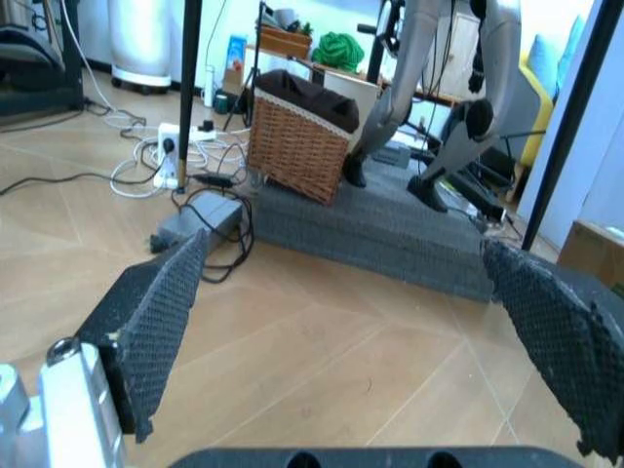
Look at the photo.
Roughly how long would you say the wicker basket at pixel 297,148 is? (in cm) -> 28.2 centimetres end to end.
Judging from the image, how far is the wicker basket at pixel 297,148 from the brown cardboard at pixel 592,251? (in cm) -> Roughly 103.0 centimetres in a straight line.
